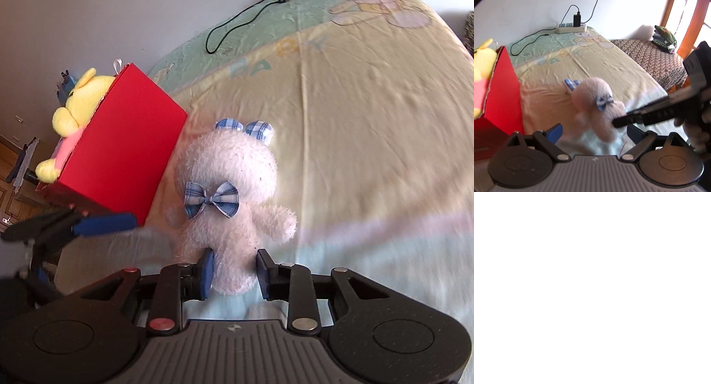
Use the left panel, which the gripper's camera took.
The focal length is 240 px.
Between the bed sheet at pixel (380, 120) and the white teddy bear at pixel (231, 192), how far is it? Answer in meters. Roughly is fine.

~0.14 meters.

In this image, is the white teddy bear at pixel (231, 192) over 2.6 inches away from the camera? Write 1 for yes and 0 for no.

1

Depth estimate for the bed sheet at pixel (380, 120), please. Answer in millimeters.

~174 millimeters.

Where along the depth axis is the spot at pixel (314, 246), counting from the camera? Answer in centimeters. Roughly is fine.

~16 centimeters.

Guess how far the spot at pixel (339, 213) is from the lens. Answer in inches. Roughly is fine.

~6 inches.

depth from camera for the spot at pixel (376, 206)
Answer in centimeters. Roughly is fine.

~15 centimeters.

